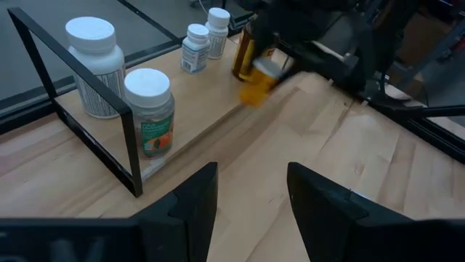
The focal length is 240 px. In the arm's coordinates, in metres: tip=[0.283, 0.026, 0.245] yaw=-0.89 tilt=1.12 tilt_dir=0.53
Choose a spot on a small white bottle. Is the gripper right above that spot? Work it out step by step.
Small white bottle: at (196, 43)
Going straight down, the gripper lands: below the image
Offset right in the image ≈ -0.044 m
Offset up in the image ≈ 0.354 m
Image right, in the arm's axes = (cos(yaw), sin(yaw)) = (cos(-0.89), sin(-0.89)) = (0.629, -0.777)
Image up, in the arm's axes = (-sin(yaw), cos(yaw)) = (0.777, 0.629)
Move = offset right × image right + offset up × image up = -0.044 × (0.629, -0.777) + 0.354 × (0.777, 0.629) = (0.247, 0.257) m
New position = tip + move = (0.283, 0.026) + (0.247, 0.257) = (0.530, 0.283) m
Distance to move = √(0.247² + 0.257²) = 0.356 m
Lined up (within 0.02 m)? 0.356 ≥ 0.02, so no
